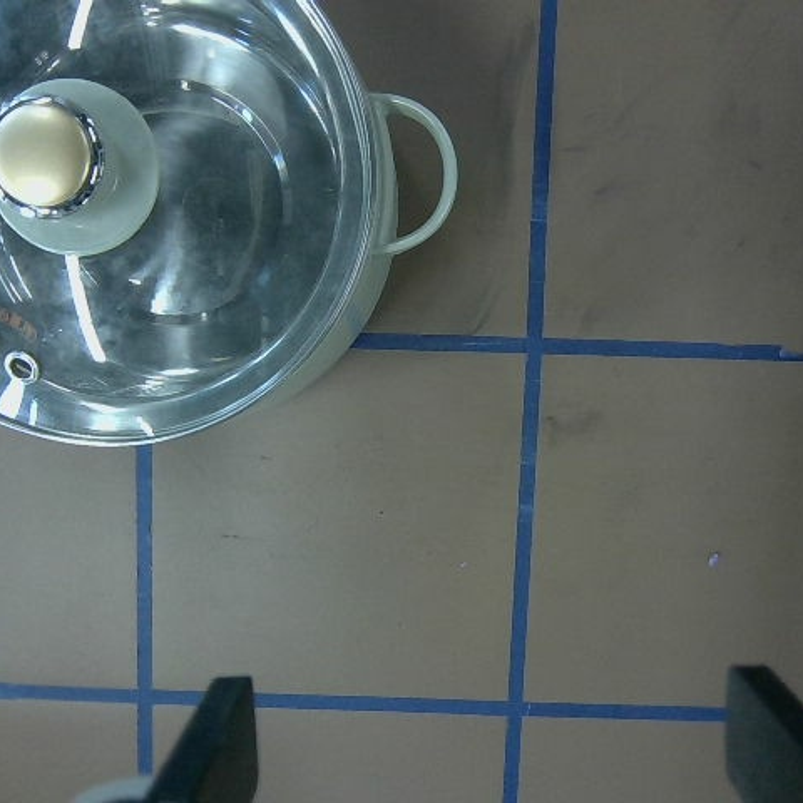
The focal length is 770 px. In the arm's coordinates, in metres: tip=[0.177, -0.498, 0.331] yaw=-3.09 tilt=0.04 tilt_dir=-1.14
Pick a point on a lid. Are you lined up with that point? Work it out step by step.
Lid: at (131, 184)
Spot straight below the gripper: (455, 463)
Offset right in the image: about -0.127 m
Offset up in the image: about 0.138 m
Image right, in the arm's axes = (cos(yaw), sin(yaw)) = (cos(-3.09), sin(-3.09)) = (-0.999, -0.052)
Image up, in the arm's axes = (-sin(yaw), cos(yaw)) = (0.052, -0.999)
Move = offset right * image right + offset up * image up = -0.127 * (-0.999, -0.052) + 0.138 * (0.052, -0.999) = (0.134, -0.131) m
Target = tip + move = (0.177, -0.498) + (0.134, -0.131) = (0.311, -0.629) m
Distance to move = sqrt(0.134^2 + (-0.131)^2) = 0.187 m
Lined up (within 0.02 m)? 0.187 >= 0.02, so no
